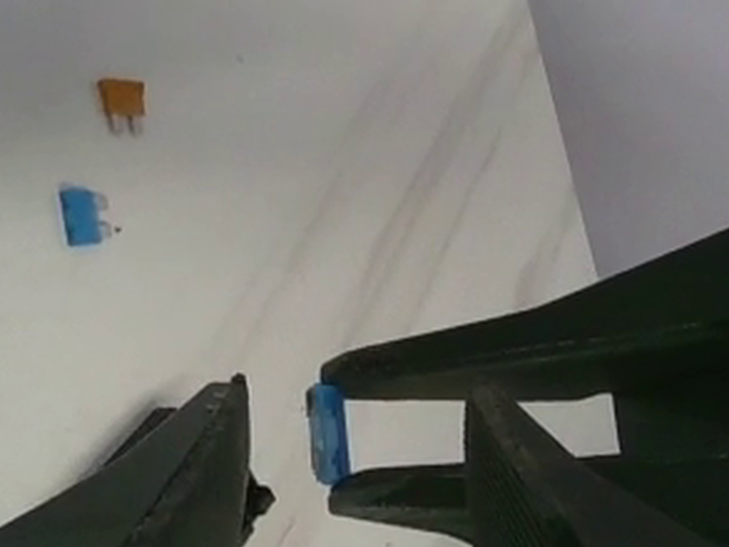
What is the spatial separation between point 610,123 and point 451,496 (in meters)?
0.58

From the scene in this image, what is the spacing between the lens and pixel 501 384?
19.6 cm

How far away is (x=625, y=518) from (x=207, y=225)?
304mm

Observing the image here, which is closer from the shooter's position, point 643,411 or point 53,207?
point 643,411

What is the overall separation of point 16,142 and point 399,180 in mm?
238

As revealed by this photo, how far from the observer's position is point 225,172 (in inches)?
15.43

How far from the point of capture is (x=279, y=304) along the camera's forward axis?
1.340ft

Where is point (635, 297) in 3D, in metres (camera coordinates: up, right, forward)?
(-0.004, 0.050, 0.180)

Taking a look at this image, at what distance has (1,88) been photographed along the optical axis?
1.008 ft

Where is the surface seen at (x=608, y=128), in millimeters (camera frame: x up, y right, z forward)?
(108, 180, 721)

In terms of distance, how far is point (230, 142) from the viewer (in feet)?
1.30

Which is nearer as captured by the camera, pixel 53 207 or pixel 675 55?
pixel 53 207

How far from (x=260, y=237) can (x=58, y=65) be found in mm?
112

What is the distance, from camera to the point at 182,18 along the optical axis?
1.260 feet

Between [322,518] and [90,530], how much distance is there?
33.3 centimetres

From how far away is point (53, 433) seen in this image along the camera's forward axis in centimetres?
30.3

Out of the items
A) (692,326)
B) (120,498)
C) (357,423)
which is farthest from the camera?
(357,423)

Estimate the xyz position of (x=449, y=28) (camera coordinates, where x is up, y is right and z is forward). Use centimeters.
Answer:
(14.7, 5.1, 58.4)

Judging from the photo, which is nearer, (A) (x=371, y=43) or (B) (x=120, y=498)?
(B) (x=120, y=498)

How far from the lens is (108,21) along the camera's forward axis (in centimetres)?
35.0

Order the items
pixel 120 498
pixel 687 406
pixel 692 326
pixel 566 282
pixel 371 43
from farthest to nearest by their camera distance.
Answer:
pixel 566 282 → pixel 371 43 → pixel 687 406 → pixel 692 326 → pixel 120 498

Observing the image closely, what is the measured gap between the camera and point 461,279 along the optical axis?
549 millimetres

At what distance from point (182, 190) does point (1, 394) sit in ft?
0.37
